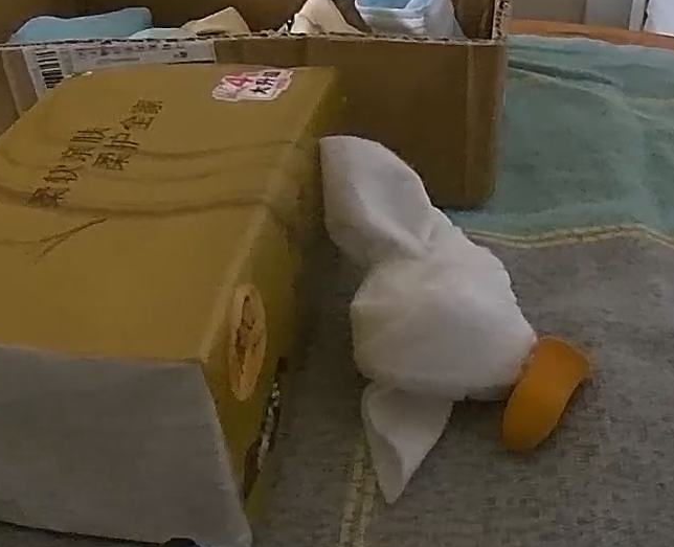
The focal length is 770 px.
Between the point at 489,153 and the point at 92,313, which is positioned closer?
the point at 92,313

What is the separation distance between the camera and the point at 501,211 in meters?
0.264

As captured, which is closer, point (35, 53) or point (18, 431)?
point (18, 431)

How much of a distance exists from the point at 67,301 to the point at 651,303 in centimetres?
15.7

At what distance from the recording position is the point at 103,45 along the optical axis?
9.91 inches

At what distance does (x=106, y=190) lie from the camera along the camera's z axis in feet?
0.569

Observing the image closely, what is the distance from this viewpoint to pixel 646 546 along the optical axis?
15.0 centimetres

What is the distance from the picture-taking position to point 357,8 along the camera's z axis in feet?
0.896

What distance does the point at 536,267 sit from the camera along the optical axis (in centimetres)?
23.7

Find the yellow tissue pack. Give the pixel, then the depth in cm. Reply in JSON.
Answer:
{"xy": [92, 293], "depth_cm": 14.5}

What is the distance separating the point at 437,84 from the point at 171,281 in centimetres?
12.5

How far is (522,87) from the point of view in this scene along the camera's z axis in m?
0.340

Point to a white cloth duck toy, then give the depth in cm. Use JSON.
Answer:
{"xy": [427, 303], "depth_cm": 18.1}

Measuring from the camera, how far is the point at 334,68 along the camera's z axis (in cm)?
23.1

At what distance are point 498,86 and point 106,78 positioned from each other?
12.3 cm

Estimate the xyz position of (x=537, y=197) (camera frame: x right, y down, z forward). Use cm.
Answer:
(7.0, -2.8, 26.9)

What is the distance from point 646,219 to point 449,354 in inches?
4.32

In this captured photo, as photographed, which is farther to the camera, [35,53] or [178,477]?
[35,53]

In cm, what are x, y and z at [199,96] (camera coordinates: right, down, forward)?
(-3.9, -4.9, 21.1)
